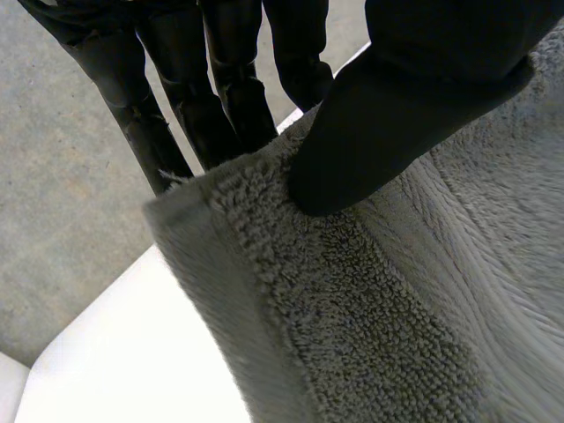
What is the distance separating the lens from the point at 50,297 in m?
0.57

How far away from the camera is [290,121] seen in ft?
2.28

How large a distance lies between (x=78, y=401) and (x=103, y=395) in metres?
0.05

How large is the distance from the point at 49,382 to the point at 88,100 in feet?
1.37

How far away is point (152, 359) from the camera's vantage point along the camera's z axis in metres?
0.35

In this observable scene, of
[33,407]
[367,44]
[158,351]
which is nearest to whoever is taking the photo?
[158,351]

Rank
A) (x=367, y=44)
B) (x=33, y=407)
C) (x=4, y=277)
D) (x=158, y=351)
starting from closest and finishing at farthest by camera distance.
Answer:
(x=158, y=351) → (x=33, y=407) → (x=4, y=277) → (x=367, y=44)

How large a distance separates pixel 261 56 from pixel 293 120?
137 millimetres

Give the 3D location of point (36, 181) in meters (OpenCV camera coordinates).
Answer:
(-0.384, -0.051, 0.535)

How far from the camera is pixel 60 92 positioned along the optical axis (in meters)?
0.53

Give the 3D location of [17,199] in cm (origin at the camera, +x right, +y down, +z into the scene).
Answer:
(-40.9, -2.3, 52.7)

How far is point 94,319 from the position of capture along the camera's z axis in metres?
0.53

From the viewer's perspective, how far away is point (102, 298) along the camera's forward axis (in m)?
0.58

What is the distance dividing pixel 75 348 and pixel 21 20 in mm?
481

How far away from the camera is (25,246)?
21.31 inches

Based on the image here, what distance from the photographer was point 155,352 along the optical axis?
35.3cm

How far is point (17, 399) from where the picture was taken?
474 millimetres

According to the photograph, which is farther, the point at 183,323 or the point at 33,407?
the point at 33,407

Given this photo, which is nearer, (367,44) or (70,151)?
(70,151)

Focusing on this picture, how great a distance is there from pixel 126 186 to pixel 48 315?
25.0 centimetres

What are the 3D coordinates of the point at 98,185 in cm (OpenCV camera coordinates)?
(-30.9, -4.9, 57.7)

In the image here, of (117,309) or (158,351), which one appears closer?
(158,351)

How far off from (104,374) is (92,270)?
260 mm
